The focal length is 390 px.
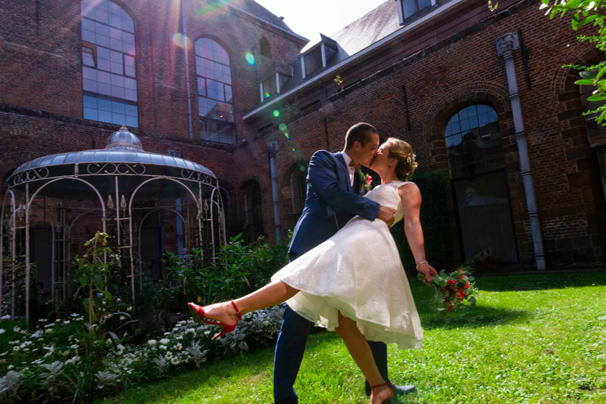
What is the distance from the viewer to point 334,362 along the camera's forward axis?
10.5 feet

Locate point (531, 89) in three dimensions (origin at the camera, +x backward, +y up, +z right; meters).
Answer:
(-8.49, 2.49, 5.08)

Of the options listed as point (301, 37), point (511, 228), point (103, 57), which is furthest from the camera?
point (301, 37)

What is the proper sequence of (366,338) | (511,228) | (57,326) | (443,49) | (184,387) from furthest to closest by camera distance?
(511,228) → (443,49) → (57,326) → (184,387) → (366,338)

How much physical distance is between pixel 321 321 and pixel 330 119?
1106 centimetres

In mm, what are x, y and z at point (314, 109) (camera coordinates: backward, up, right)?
(-13244, 3117, 411)

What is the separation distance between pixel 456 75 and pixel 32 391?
10200 mm

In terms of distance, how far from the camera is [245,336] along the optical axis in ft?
14.3

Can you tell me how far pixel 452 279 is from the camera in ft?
8.03

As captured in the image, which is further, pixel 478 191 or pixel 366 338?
pixel 478 191

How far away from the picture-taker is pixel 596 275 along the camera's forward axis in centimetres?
642

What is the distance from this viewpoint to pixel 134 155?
631 cm

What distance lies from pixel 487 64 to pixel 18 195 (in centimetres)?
1257

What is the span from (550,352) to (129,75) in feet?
53.3

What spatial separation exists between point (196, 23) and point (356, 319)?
734 inches

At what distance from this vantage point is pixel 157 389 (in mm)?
3278

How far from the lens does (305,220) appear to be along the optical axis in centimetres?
249

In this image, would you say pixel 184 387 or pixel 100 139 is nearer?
pixel 184 387

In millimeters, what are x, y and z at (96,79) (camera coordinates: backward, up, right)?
(-14367, 4358, -7330)

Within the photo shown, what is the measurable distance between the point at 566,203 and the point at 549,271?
147 cm

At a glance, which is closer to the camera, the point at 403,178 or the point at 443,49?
the point at 403,178

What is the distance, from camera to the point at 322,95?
16.7m

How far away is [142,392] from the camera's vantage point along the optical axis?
322cm
